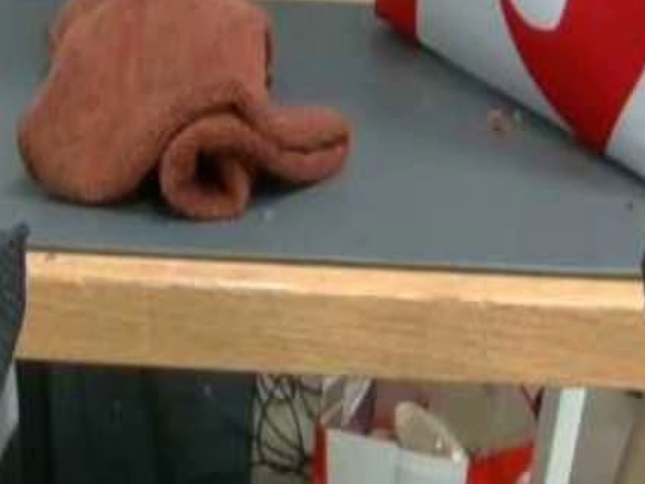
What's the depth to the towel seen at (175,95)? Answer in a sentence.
I'd estimate 249 mm.
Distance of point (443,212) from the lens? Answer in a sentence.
It's 269 mm away.
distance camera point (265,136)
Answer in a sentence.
I'd estimate 259 mm.
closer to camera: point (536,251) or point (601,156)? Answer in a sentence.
The closer one is point (536,251).
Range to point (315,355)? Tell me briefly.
Roughly 227 mm.
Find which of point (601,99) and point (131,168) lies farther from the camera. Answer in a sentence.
That's point (601,99).
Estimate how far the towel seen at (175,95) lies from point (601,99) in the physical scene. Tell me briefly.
approx 181 mm
